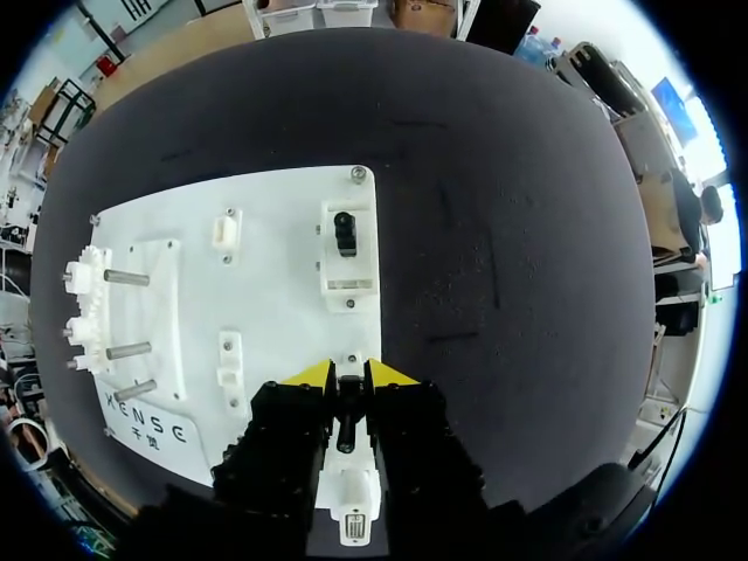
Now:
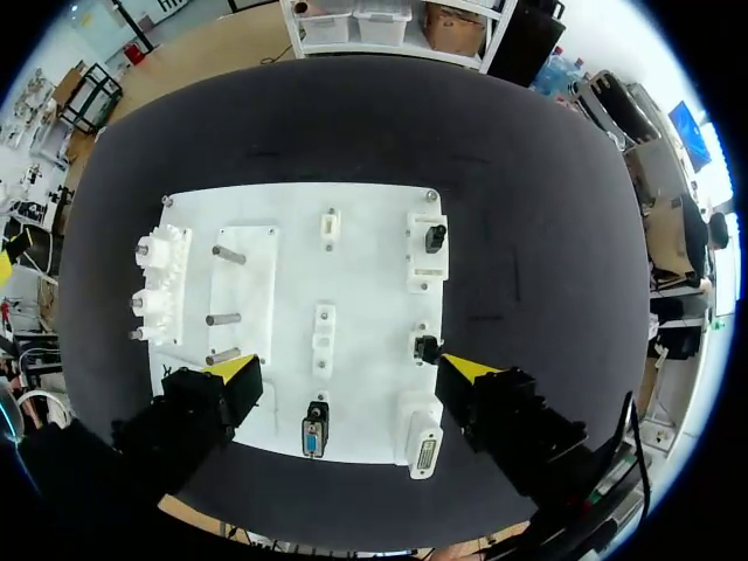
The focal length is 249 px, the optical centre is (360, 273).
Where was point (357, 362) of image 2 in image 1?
hidden
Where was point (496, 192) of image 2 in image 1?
[458, 163]
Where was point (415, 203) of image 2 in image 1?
[336, 188]
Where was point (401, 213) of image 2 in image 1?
[316, 203]
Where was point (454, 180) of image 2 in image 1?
[397, 151]
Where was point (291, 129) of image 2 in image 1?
[205, 121]
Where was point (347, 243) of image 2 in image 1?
[249, 252]
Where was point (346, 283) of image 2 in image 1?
[250, 303]
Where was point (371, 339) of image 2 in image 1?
[286, 375]
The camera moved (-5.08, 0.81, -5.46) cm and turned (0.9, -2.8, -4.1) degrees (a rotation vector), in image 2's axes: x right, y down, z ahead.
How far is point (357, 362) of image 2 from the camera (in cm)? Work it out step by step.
In image 1: hidden, so can't triangulate
Depth by eye ≈ 19.0 cm
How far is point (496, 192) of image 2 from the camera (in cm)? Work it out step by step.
In image 1: (458, 163)
Lens distortion: too large to triangulate
Depth by eye ≈ 21.6 cm
